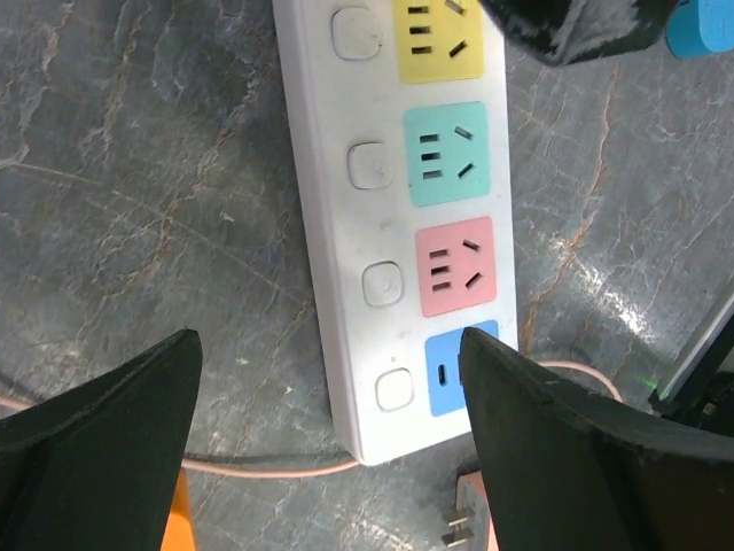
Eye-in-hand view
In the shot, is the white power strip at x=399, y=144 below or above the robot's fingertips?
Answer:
The white power strip at x=399, y=144 appears above the robot's fingertips in the shot.
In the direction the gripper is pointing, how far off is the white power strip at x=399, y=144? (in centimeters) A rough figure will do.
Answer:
Something like 6 cm.
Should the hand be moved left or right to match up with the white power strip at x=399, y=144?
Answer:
The answer is right.
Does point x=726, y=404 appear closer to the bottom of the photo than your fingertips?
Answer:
Yes.
